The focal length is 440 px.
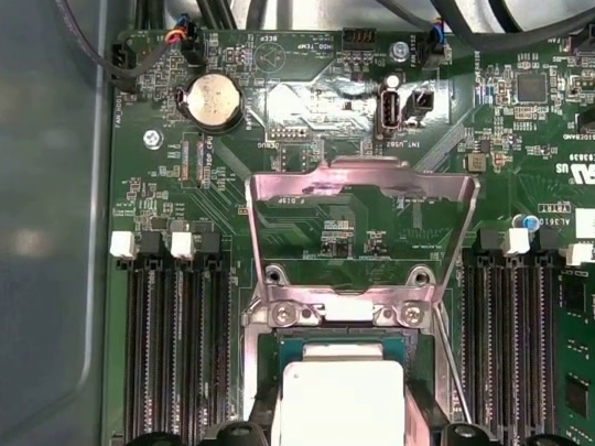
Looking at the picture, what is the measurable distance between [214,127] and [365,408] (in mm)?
113

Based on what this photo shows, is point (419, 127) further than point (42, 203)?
Yes

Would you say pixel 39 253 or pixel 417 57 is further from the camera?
pixel 417 57

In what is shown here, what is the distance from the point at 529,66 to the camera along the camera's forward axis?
0.543ft

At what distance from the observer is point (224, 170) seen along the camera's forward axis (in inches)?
6.62

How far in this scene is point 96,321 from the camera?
0.533 feet

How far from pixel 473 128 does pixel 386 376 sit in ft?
0.322

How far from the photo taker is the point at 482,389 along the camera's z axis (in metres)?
0.158

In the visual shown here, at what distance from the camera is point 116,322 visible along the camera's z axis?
0.164m

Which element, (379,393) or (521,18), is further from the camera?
(521,18)

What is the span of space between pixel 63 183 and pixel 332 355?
4.23 inches

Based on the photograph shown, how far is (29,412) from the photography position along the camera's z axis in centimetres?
12.9

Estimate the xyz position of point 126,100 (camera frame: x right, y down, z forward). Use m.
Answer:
(-0.066, -0.047, 0.171)

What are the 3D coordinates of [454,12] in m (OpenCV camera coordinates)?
(0.050, -0.067, 0.135)

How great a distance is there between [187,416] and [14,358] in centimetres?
6.4

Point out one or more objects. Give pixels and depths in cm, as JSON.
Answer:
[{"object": "motherboard", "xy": [296, 111], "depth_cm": 16.8}, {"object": "socket", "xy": [336, 315], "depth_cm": 15.8}]

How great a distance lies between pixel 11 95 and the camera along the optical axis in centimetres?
12.0

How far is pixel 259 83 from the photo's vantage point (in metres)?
0.169
